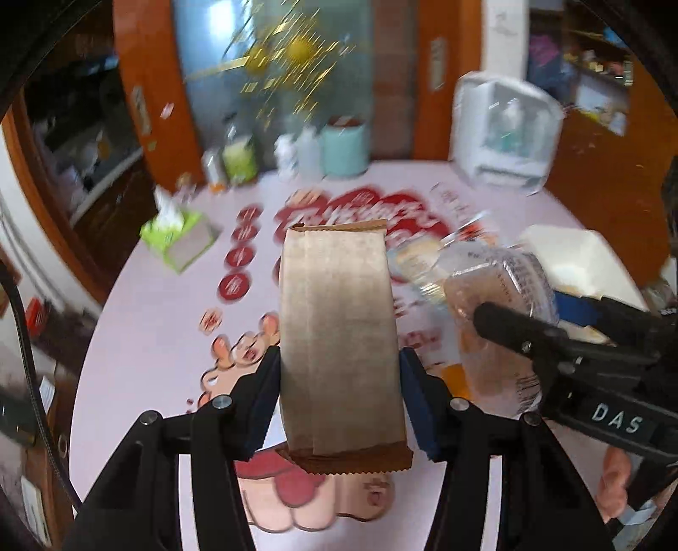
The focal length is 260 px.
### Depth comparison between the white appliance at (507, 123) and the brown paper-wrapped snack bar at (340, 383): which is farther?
The white appliance.

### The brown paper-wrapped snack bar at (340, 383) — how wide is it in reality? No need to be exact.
5 cm.

